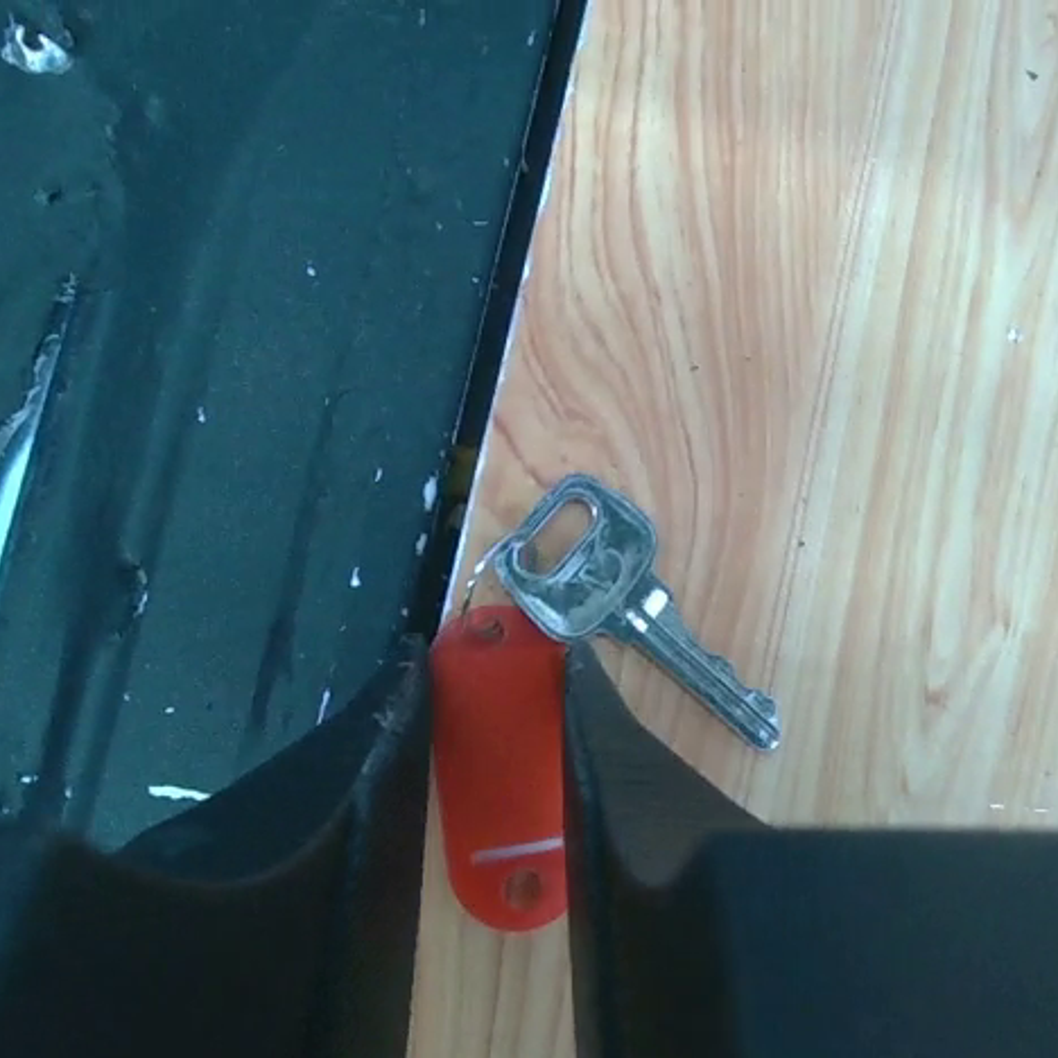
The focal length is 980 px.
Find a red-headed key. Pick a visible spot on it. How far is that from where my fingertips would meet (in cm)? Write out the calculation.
Where the fingertips would meet: at (498, 665), depth ≈ 14.9 cm
Red-headed key: at (496, 661), depth ≈ 14.6 cm
Forward = object depth − fingertip depth = 14.6 − 14.9 = -0.3 cm
Right of the fingertips ≈ 0.0 cm
Down from the fingertips ≈ -0.1 cm
Total distance = √(forward² + right² + down²) = √((-0.3)² + 0.0² + (-0.1)²) = 0.3 cm
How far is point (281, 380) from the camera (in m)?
0.153
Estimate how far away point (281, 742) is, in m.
0.149
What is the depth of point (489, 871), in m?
0.145
